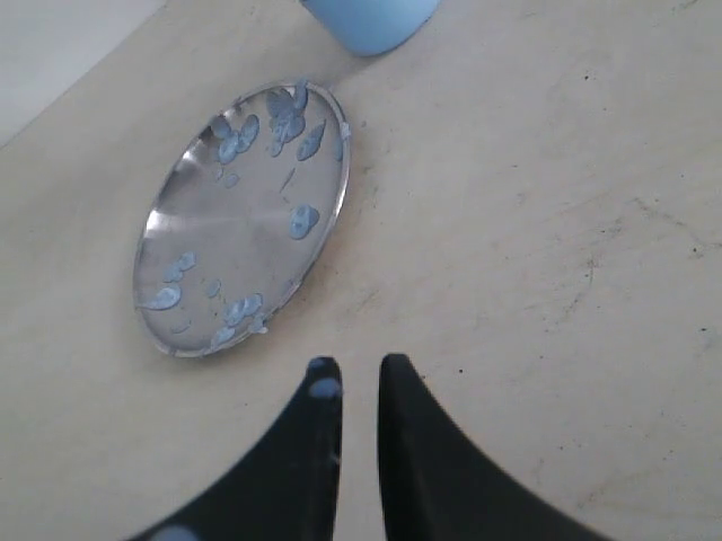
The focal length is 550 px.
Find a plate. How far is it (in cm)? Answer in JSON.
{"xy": [246, 207], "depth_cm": 39.5}
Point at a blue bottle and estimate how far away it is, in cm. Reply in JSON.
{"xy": [369, 27], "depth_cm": 35.3}
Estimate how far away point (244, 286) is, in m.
0.358
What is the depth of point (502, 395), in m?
0.228
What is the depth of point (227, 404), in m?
0.326
